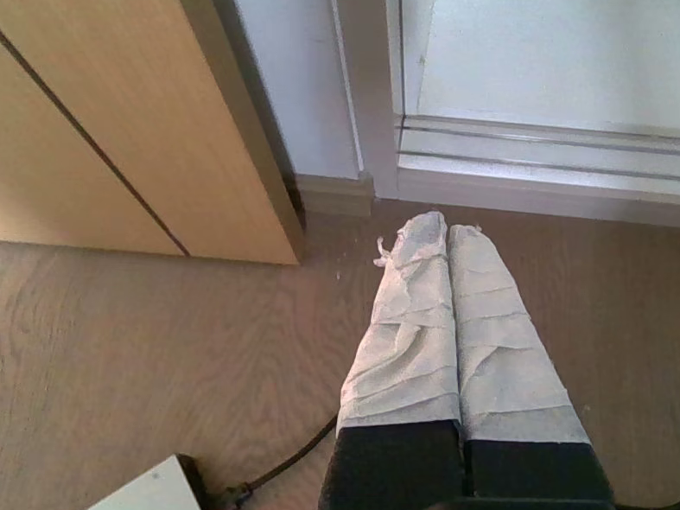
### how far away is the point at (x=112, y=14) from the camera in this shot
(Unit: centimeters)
37.1

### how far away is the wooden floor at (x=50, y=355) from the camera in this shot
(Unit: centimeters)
74.8

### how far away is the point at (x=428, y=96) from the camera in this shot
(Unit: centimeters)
79.6

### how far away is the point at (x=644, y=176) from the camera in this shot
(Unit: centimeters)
71.1

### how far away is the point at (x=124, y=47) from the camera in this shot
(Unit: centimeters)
39.7

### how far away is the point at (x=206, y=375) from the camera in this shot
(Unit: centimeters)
71.9

